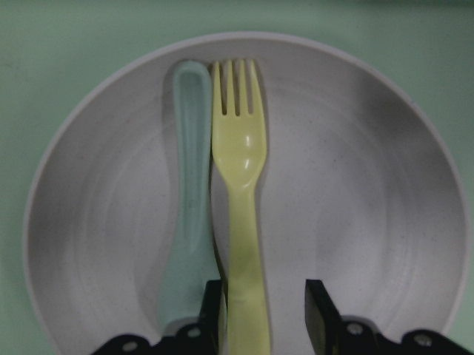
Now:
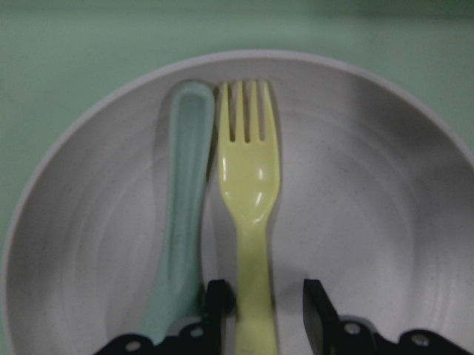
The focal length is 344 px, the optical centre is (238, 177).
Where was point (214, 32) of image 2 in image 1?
[208, 17]
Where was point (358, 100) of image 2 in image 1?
[334, 77]
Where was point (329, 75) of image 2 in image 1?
[308, 54]
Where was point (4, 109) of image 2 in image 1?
[21, 87]
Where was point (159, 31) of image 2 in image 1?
[159, 17]
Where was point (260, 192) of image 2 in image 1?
[249, 160]
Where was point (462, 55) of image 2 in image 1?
[429, 37]
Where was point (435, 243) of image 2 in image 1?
[405, 205]
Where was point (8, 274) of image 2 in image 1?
[29, 231]
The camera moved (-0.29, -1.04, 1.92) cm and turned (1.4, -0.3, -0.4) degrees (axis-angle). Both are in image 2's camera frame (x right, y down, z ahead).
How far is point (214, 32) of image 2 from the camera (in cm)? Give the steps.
In image 1: (208, 17)
Lens distortion: small
With the camera's turn undone = (208, 17) rotated by (-1.4, 0.3, 0.4) degrees = (211, 27)
Disparity in y = 27 - 32 = -5 px, too small to triangulate
Depth ≈ 14.2 cm
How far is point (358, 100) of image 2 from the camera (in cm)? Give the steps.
In image 1: (334, 77)
Lens distortion: small
With the camera's turn undone = (334, 77) rotated by (-1.4, 0.3, 0.4) degrees = (336, 87)
Disparity in x = 336 - 358 = -22 px
Pixels from centre = 336 - 238 = 98 px
Depth = (focal length * move right - pixels from centre * move ahead) / disparity = (344 * (-0.29) - 98 * 1.92) / (-22) = (-99.76 - 188.16) / (-22) = -287.92 / (-22) = 13.1 cm
